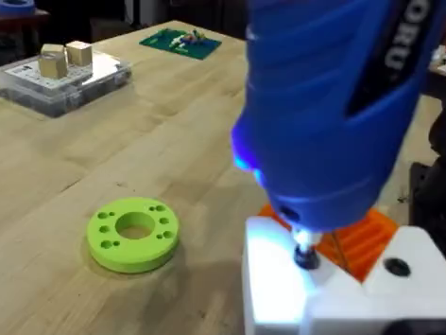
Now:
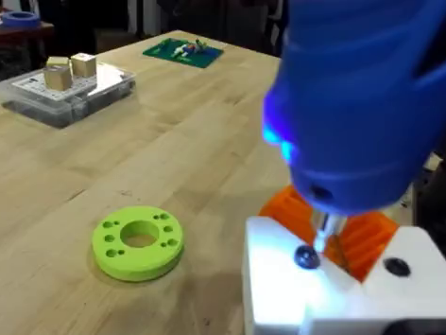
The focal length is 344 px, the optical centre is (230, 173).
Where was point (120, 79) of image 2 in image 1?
[116, 69]
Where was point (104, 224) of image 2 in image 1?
[99, 215]
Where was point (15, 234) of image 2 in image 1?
[8, 224]
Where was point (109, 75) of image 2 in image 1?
[105, 64]
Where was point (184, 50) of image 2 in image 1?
[182, 41]
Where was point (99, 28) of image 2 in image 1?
[95, 17]
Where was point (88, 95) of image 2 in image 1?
[83, 84]
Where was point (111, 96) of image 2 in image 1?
[107, 85]
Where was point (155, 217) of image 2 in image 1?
[151, 208]
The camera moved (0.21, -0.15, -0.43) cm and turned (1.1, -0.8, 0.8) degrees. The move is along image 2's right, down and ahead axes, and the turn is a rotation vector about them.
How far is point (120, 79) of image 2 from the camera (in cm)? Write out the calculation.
Match in image 1: (116, 69)
Lens distortion: small
Corrected for the turn = (116, 69) rotated by (-1.1, 0.8, -0.8) degrees = (121, 78)
Parallax in x = 121 - 120 = 1 px, too small to triangulate
Depth ~ 62.9 cm
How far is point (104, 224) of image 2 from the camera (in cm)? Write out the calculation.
Match in image 1: (99, 215)
Lens distortion: small
Corrected for the turn = (99, 215) rotated by (-1.1, 0.8, -0.8) degrees = (105, 223)
Parallax in x = 105 - 104 = 1 px, too small to triangulate
Depth ~ 35.6 cm
